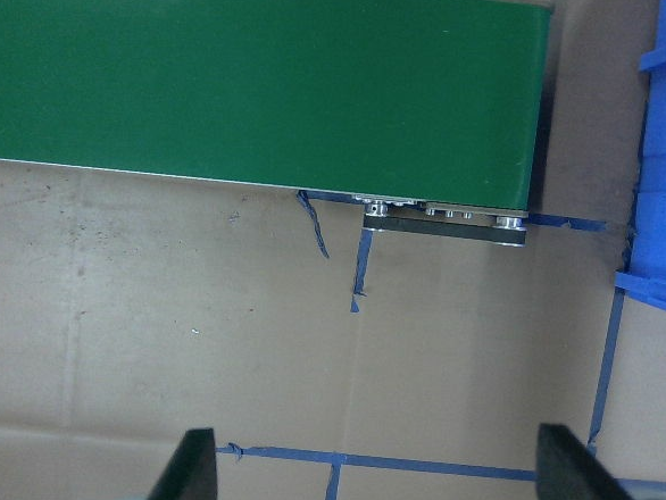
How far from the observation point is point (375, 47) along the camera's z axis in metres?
0.39

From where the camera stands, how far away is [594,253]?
1.564 ft

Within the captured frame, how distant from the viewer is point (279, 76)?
38.6cm

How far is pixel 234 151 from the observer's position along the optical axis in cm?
38.8

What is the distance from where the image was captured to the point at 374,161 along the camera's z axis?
0.39 m

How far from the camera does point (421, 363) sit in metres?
0.48

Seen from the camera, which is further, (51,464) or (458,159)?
(51,464)

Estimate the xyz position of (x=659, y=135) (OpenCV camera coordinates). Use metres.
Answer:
(0.274, -0.096, 0.440)

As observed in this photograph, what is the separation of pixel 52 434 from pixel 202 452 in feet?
1.39

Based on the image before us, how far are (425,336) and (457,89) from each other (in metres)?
0.22

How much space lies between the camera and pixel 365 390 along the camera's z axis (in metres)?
0.48

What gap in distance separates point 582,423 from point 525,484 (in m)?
0.08

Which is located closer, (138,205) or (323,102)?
(323,102)

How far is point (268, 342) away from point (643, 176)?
36.2 cm

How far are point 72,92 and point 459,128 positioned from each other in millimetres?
285

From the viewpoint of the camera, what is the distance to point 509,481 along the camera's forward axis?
49.5 cm

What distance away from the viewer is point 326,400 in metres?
0.48

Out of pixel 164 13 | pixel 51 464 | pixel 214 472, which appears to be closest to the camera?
pixel 214 472

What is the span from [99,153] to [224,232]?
0.399 feet

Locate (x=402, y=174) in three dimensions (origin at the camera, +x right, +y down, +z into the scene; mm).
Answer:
(52, -56, 394)

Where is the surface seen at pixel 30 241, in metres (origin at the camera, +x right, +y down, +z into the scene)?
(-0.263, -0.007, 0.459)

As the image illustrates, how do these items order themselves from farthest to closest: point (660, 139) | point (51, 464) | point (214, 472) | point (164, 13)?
point (51, 464), point (660, 139), point (164, 13), point (214, 472)
